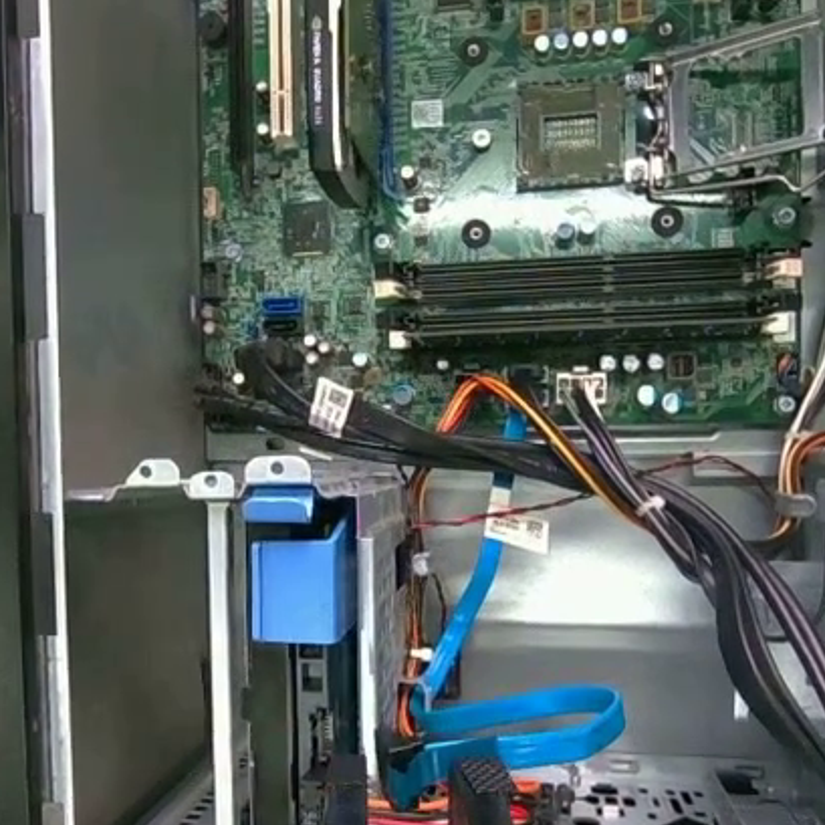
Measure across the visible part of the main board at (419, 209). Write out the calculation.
True size ≈ 24.5 cm
Edge pixels: (202, 209), (803, 209)
Size in the image = 803 - 202 = 601 px
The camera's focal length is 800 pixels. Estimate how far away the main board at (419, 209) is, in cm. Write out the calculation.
Depth = focal length * true size / size in the image = 800 * 24.5 / 601 = 32.6 cm
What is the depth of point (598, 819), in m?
0.306
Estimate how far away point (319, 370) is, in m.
0.344
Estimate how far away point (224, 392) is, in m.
0.318
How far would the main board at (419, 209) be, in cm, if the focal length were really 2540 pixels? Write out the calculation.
Depth = focal length * true size / size in the image = 2540 * 24.5 / 601 = 103.5 cm
